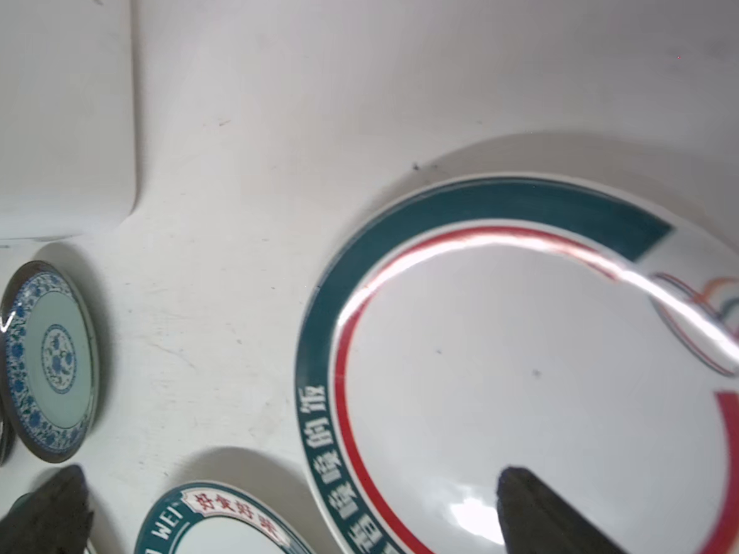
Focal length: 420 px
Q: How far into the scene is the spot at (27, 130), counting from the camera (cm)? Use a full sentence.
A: Looking through the camera, the spot at (27, 130) is about 18.9 centimetres away.
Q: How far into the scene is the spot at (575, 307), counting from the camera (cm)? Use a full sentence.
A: Looking through the camera, the spot at (575, 307) is about 18.2 centimetres away.
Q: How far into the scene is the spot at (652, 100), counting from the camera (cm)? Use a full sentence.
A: Looking through the camera, the spot at (652, 100) is about 16.9 centimetres away.
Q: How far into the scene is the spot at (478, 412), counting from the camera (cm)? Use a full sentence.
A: Looking through the camera, the spot at (478, 412) is about 19.9 centimetres away.
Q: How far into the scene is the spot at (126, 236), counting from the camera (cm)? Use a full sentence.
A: Looking through the camera, the spot at (126, 236) is about 27.8 centimetres away.
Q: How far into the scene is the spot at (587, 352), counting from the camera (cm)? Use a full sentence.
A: Looking through the camera, the spot at (587, 352) is about 18.2 centimetres away.
